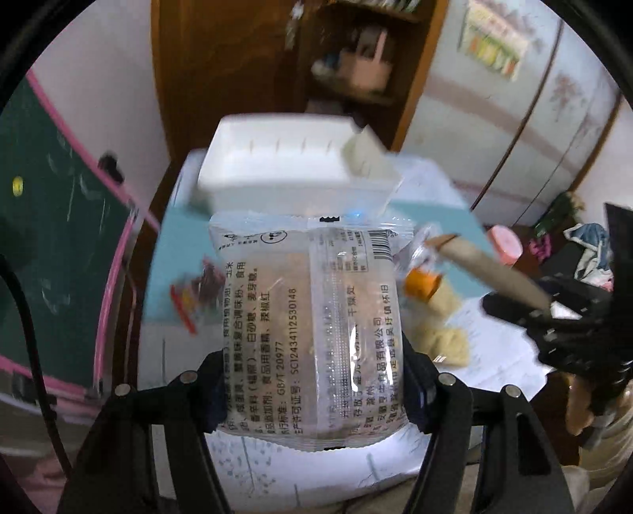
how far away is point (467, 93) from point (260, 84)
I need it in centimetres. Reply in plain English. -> approx 112.2 centimeters
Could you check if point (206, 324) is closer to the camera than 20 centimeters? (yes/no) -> No
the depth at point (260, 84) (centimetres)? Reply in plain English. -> Roughly 111.1 centimeters from the viewpoint.
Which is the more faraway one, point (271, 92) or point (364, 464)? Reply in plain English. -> Point (271, 92), by depth.
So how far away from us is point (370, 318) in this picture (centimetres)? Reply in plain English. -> I'd estimate 8.7 centimeters.
